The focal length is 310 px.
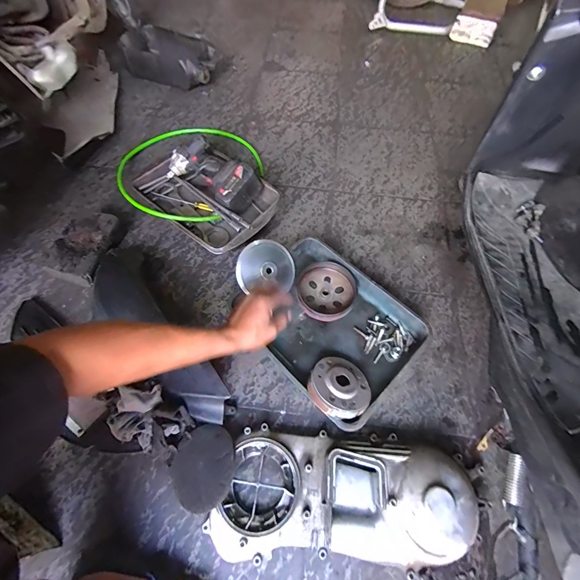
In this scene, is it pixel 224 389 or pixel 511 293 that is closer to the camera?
pixel 511 293

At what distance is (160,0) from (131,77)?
545 millimetres

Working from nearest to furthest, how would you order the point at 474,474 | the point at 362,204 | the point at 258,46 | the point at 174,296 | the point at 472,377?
1. the point at 474,474
2. the point at 472,377
3. the point at 174,296
4. the point at 362,204
5. the point at 258,46

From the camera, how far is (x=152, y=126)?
3.284ft

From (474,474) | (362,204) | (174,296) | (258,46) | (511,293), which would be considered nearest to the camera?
(511,293)

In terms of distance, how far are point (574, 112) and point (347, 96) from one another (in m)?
0.850

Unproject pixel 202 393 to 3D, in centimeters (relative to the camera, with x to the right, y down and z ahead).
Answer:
(-15.2, 18.1, 53.9)

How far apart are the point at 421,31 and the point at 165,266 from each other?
143.3cm

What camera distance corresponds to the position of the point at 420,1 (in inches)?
50.80

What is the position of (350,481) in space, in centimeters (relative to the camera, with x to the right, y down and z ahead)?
(10.5, 33.3, 53.6)

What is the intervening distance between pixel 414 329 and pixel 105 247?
71.5 centimetres

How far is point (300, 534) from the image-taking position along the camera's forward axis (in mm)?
487

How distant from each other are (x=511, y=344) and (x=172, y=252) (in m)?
0.702

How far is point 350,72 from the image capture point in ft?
3.784

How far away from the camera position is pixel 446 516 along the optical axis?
452 millimetres

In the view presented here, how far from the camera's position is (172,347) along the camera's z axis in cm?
42.8

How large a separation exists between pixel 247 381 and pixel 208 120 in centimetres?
86.2

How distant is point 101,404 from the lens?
1.795 ft

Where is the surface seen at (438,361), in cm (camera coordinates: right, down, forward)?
(31.2, 15.1, 64.9)

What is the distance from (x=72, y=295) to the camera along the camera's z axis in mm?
691

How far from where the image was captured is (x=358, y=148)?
95.7 cm

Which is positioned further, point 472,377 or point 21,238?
point 21,238

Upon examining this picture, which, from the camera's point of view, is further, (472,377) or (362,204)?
(362,204)
